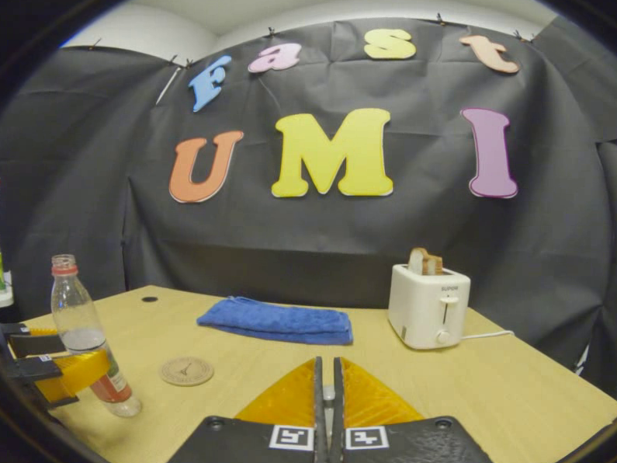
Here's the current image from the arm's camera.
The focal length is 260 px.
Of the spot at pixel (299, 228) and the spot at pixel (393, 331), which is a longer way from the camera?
spot at pixel (299, 228)
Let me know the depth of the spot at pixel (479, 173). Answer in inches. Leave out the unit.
22.4
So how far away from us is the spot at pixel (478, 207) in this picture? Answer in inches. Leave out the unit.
23.1
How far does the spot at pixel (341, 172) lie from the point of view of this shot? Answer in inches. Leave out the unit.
29.0
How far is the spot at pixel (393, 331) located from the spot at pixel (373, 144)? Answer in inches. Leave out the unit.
22.9
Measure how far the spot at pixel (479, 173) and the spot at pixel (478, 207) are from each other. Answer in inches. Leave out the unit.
4.3
